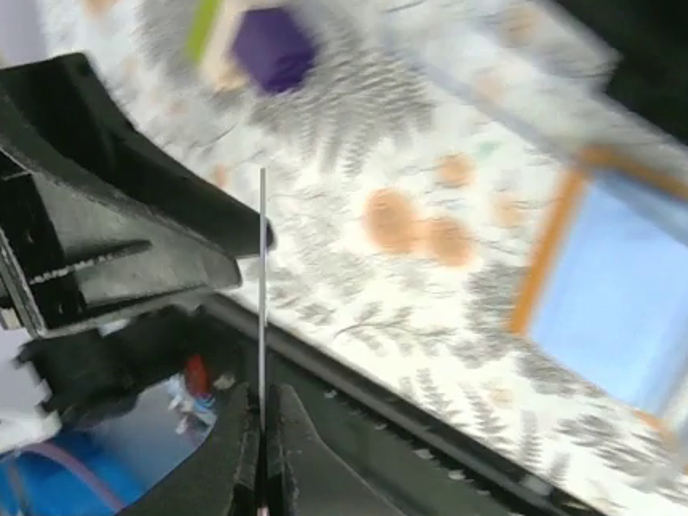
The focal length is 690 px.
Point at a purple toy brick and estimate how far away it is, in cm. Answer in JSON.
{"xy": [275, 48], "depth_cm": 39.2}
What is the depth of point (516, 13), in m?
0.304
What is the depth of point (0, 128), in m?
0.242
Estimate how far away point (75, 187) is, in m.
0.247
